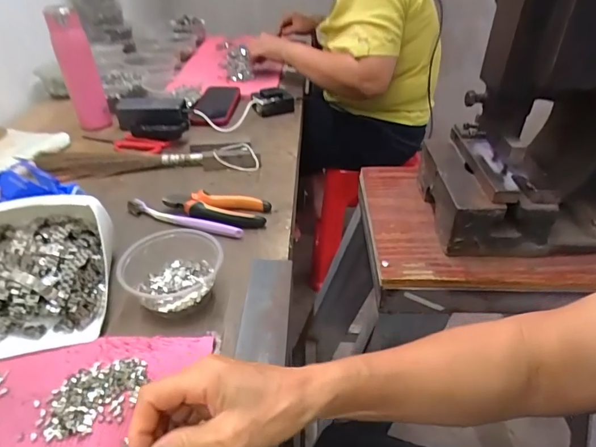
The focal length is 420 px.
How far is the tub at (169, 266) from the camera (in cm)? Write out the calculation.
Opposite edges: (116, 266), (221, 266)
Actual size parallel to the image plane ≈ 11.6 cm
Size in the image = 221 − 116 = 105 px
Depth = focal length × actual size ÷ size in the image = 420 × 11.6 ÷ 105 = 46.4 cm
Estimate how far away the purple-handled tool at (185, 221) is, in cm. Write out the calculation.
Opposite edges: (127, 204), (241, 237)
Actual size parallel to the image plane ≈ 16.4 cm
Size in the image = √((241 − 127)² + (237 − 204)²) = 119 px
Depth = focal length × actual size ÷ size in the image = 420 × 16.4 ÷ 119 = 57.9 cm
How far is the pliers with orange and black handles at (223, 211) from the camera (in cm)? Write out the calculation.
Opposite edges: (164, 197), (266, 221)
Actual size parallel to the image plane ≈ 14.7 cm
Size in the image = √((266 − 164)² + (221 − 197)²) = 105 px
Depth = focal length × actual size ÷ size in the image = 420 × 14.7 ÷ 105 = 58.8 cm
